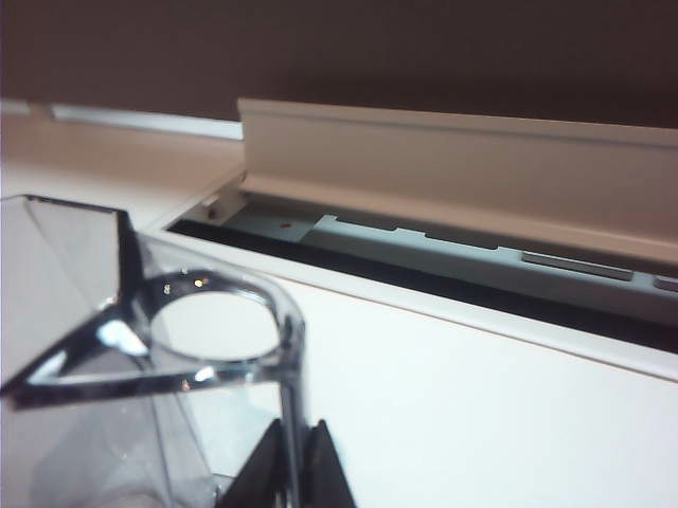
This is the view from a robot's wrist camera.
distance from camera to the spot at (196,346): 215 millimeters
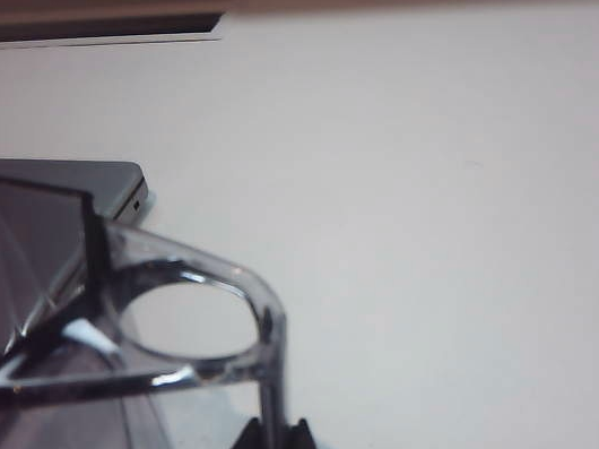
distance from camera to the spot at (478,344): 183 millimeters
